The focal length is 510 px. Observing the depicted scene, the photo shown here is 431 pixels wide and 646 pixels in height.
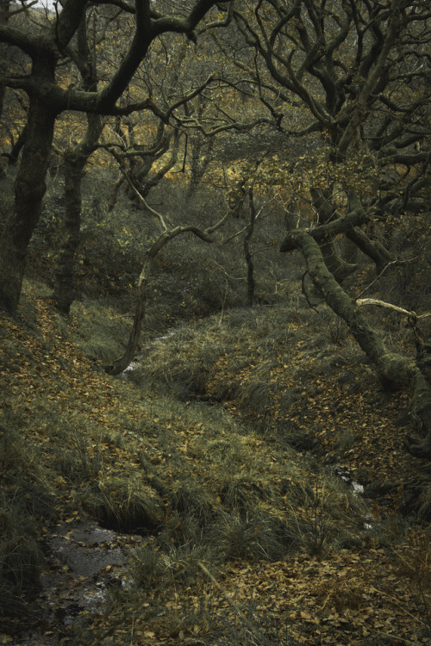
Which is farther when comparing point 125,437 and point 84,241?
point 84,241

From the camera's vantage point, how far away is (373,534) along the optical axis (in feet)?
17.4

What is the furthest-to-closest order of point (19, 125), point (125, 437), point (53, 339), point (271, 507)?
1. point (19, 125)
2. point (53, 339)
3. point (125, 437)
4. point (271, 507)

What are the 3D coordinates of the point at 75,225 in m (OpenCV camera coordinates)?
(-3.06, -2.14, 11.15)

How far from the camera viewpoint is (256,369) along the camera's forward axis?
1093 centimetres

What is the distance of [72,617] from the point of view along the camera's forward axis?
12.4 feet

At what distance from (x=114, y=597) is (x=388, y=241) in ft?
41.1

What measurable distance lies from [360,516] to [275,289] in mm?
10559

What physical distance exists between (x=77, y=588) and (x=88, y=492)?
1311mm

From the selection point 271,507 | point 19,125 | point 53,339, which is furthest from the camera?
point 19,125

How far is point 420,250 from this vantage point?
487 inches

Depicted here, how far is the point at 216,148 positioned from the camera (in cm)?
1683

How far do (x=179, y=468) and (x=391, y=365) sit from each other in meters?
3.89

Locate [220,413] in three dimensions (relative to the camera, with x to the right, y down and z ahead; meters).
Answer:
(0.09, 1.72, 9.69)

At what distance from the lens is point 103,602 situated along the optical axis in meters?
4.02

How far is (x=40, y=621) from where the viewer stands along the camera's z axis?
366cm

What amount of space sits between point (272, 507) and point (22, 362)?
4.67 m

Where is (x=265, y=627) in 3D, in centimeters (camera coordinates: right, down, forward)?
(32, 195, 327)

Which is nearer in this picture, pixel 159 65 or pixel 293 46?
pixel 293 46

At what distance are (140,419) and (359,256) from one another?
11.1 m

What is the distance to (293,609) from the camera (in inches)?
137

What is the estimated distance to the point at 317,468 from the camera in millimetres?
7906

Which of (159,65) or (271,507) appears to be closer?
(271,507)
